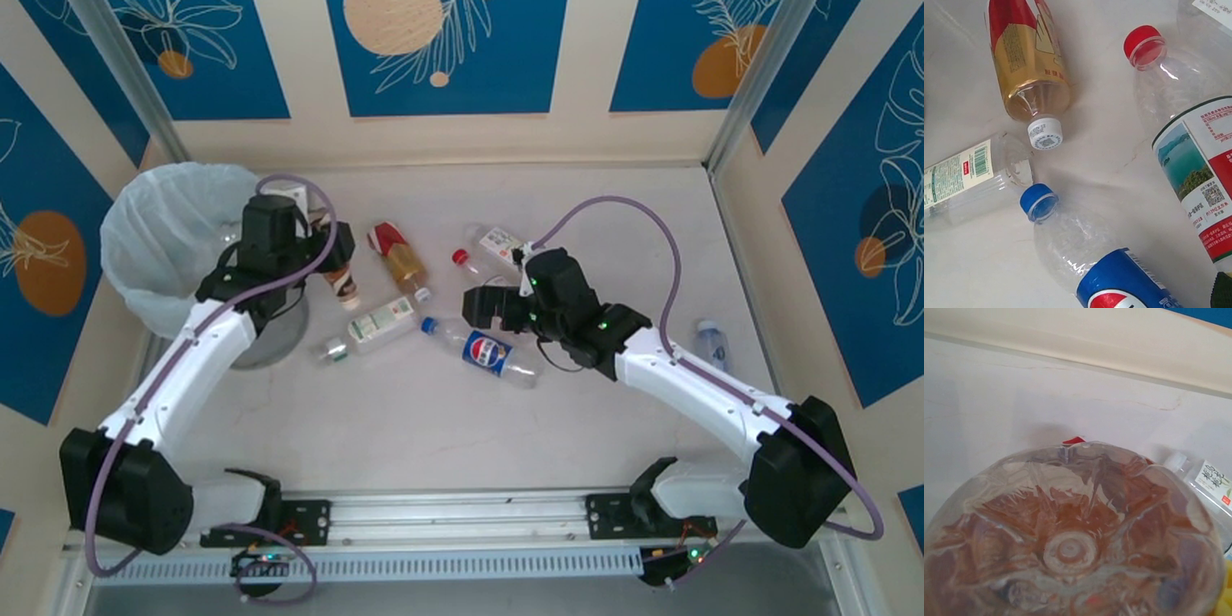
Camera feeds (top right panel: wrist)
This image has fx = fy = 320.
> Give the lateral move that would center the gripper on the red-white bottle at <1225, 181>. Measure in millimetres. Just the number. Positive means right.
98
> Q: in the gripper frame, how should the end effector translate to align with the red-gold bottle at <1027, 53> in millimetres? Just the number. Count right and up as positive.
[-28, 41]
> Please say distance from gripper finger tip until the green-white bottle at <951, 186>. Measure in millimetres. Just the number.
210
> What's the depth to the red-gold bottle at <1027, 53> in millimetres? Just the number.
290
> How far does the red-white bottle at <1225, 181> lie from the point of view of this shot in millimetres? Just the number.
184
